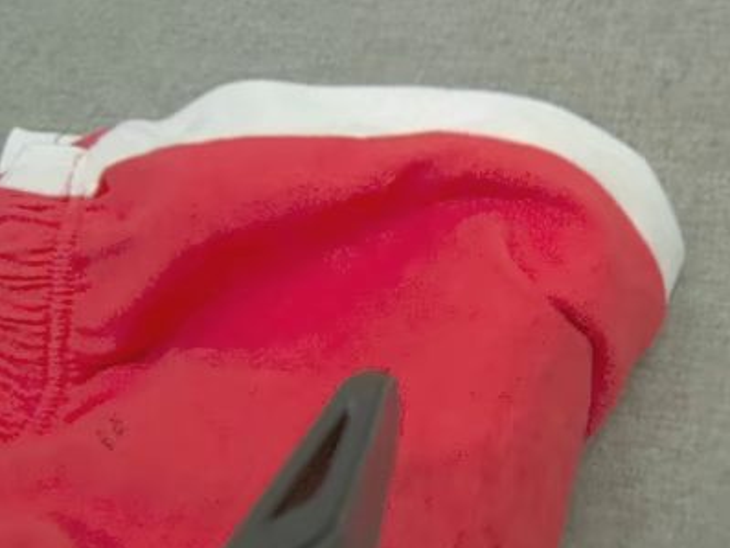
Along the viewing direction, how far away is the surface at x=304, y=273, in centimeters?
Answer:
Roughly 16.6 centimeters.
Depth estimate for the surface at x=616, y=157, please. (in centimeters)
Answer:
Maybe 15.6 centimeters.
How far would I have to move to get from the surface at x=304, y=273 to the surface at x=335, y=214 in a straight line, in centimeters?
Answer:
1.3 centimeters
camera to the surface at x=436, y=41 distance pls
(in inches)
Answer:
About 9.6 inches.
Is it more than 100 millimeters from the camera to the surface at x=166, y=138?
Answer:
yes
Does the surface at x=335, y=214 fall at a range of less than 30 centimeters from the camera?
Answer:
yes
